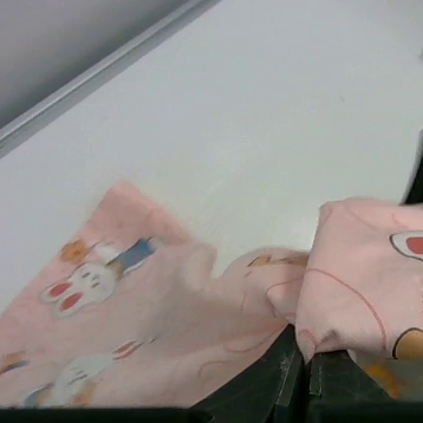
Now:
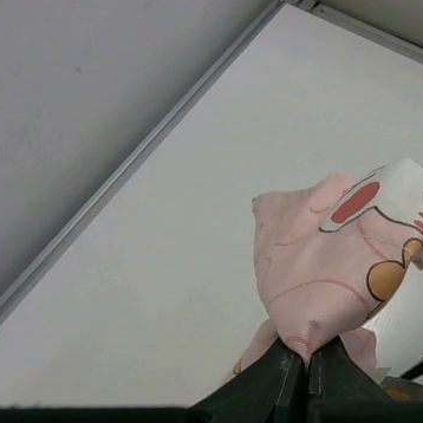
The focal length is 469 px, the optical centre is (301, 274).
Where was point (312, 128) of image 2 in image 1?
[341, 67]
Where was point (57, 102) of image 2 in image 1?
out of view
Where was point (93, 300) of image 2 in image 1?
[59, 200]
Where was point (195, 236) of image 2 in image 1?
[193, 154]
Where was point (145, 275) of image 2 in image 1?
[128, 185]
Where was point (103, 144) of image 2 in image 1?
[100, 17]
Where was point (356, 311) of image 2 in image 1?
moved
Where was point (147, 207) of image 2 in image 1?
[140, 106]
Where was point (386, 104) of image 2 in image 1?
[421, 65]
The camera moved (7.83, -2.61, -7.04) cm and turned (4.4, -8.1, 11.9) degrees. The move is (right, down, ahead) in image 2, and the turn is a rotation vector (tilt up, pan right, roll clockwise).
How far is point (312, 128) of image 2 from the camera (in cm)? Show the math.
Match in image 1: (341, 67)
Lens distortion: small
Corrected for the turn = (341, 67) rotated by (-4.4, 8.1, -11.9) degrees = (367, 95)
Shift in x = 367 − 312 = 55 px
Pixels from centre = 367 − 301 = 66 px
Depth = (focal length × move right − pixels from centre × move ahead) ÷ shift = (469 × 7.83 − 66 × (-7.04)) ÷ 55 = (3672.27 − (-464.64)) ÷ 55 = 4136.91 ÷ 55 = 75.2 cm
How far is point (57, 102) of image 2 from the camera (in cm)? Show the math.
Match in image 1: out of view, so can't triangulate
Estimated depth ≈ 58.3 cm
